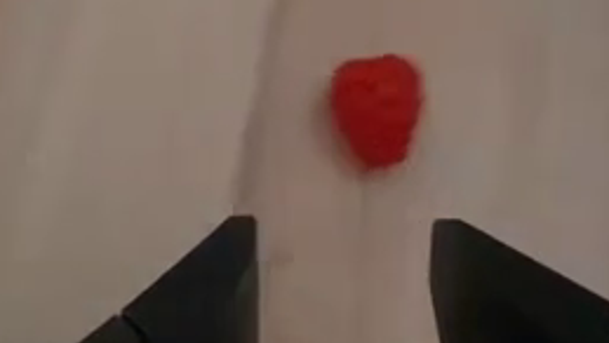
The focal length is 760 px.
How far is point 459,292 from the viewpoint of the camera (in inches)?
3.72

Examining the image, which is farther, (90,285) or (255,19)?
(255,19)

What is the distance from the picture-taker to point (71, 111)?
18.1 cm

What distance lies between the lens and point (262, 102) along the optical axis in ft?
0.62

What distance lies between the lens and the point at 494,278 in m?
0.09

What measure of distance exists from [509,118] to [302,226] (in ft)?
0.21

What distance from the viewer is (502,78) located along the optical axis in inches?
8.07

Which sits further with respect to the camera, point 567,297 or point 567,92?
point 567,92

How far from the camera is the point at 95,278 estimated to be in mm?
171

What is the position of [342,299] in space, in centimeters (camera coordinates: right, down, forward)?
(0.9, 3.0, 18.1)

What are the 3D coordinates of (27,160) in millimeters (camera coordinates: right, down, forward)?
(-65, -3, 175)

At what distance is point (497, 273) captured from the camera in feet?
0.29

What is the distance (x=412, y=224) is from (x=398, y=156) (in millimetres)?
18

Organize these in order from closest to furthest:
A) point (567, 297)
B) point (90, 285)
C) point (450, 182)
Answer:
point (567, 297) < point (90, 285) < point (450, 182)

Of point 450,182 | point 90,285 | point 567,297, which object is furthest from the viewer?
point 450,182

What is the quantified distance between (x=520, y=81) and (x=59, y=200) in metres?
0.12

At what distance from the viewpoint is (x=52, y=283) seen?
0.555ft

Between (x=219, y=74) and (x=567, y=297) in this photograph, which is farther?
(x=219, y=74)

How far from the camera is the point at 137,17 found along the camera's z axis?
0.19 m

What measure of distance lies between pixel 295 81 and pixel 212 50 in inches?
0.88

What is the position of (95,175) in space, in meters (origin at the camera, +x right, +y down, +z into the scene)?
(-0.049, 0.001, 0.178)

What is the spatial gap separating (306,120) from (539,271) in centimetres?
10.9
